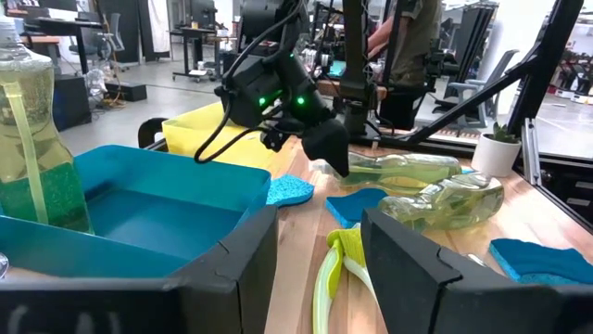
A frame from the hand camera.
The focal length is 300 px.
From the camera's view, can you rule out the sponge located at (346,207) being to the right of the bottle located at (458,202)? yes
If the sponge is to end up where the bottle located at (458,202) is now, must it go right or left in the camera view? right
